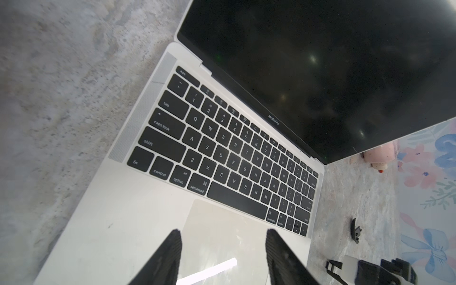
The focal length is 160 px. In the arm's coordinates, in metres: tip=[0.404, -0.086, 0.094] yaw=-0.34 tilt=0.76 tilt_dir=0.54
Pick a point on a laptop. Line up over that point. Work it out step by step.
Laptop: pixel (281, 86)
Spot straight below the gripper: (186, 205)
Error right in the image ≈ 0.096 m
Error up in the image ≈ 0.121 m
Image right, in the arm's axes = (cos(yaw), sin(yaw)) = (cos(-0.34), sin(-0.34)) = (0.943, -0.333)
Image up, in the arm's axes = (-sin(yaw), cos(yaw)) = (0.333, 0.943)
Move = error right × image right + error up × image up = 0.096 × (0.943, -0.333) + 0.121 × (0.333, 0.943) = (0.131, 0.082) m
Target = tip + move = (0.404, -0.086) + (0.131, 0.082) = (0.535, -0.004) m
Distance to move = √(0.131² + 0.082²) = 0.155 m
Lined up already (within 0.02 m)? 0.155 ≥ 0.02, so no
